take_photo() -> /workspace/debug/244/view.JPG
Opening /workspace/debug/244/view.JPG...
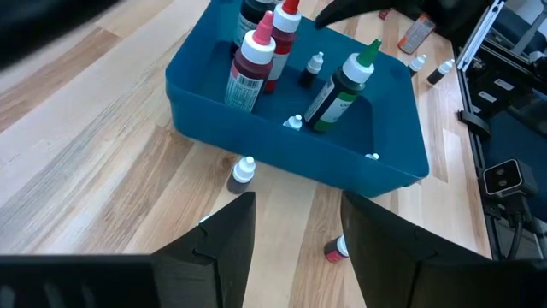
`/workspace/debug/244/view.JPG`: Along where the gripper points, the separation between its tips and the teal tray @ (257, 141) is 14.9 centimeters.
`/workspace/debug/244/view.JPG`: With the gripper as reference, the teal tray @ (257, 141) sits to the left.
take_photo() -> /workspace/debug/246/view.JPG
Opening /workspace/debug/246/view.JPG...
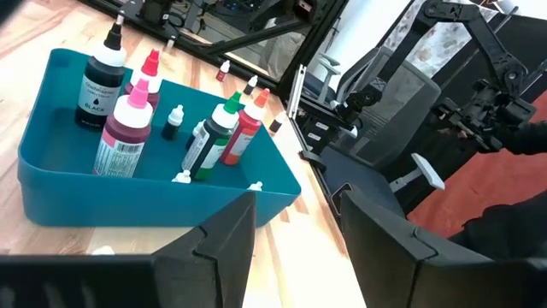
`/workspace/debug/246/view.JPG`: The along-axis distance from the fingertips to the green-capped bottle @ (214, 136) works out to 20.9 centimeters.
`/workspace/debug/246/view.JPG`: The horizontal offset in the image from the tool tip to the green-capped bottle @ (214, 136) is 8.1 centimeters to the left.
